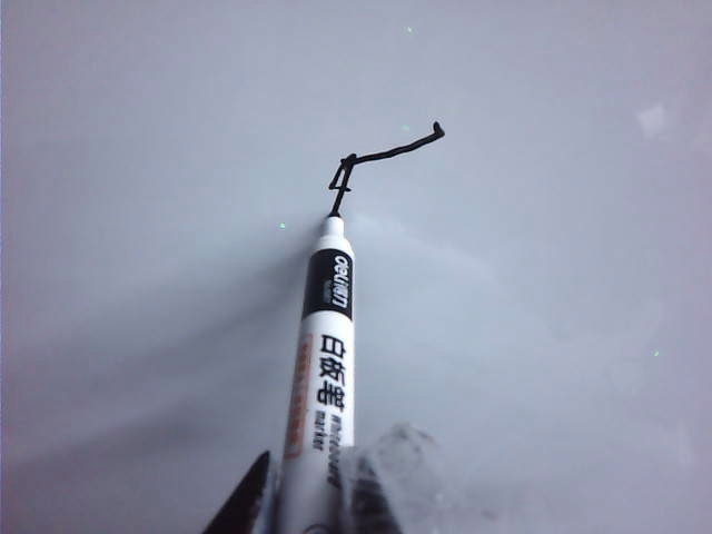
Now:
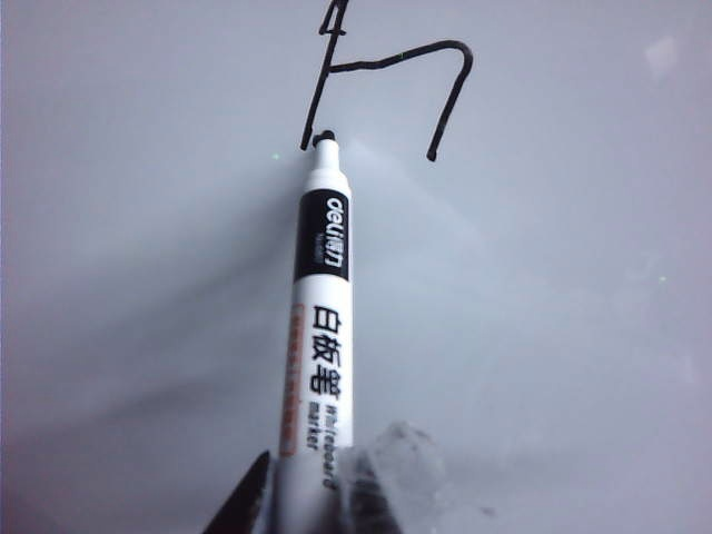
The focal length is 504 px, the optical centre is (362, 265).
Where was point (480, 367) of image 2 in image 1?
[463, 471]
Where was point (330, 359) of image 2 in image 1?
moved
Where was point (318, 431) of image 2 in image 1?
moved
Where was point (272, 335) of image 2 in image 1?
[278, 430]
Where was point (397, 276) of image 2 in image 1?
[391, 386]
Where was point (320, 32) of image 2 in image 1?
[331, 187]
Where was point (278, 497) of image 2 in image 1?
on the gripper
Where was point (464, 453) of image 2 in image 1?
out of view
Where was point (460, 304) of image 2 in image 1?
[445, 413]
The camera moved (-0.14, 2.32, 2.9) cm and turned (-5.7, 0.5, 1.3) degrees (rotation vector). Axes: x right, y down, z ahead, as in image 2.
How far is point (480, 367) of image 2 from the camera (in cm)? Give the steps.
Same point in image 1: (463, 471)
Lens distortion: small
Without the rotation = (463, 471) rotated by (5.7, -0.5, -1.3) degrees = (459, 412)
Parallax in y = 412 - 367 = 45 px
Pixels from centre = 412 - 265 = 147 px
Depth = (focal length * move down - pixels from centre * move ahead) / parallax = (504 * 2.32 - 147 * 2.9) / 45 = (1169.28 - 426.3) / 45 = 742.98 / 45 = 16.5 cm
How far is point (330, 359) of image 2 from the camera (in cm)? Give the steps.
Same point in image 1: it moved, so can't triangulate
Depth ~ 10.6 cm
